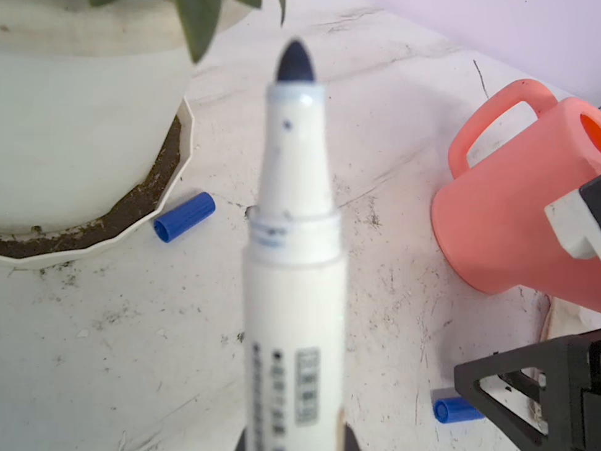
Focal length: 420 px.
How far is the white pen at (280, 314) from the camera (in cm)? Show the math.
Real size ~ 1.2 cm
Edge pixels: (245, 314), (344, 316)
Apparent size = sqrt((344 - 245)**2 + (316 - 314)**2) = 99 px
Depth = focal length * real size / apparent size = 420 * 1.2 / 99 = 5.1 cm
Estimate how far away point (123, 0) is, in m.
0.10
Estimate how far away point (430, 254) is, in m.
0.33
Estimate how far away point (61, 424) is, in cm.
17.4
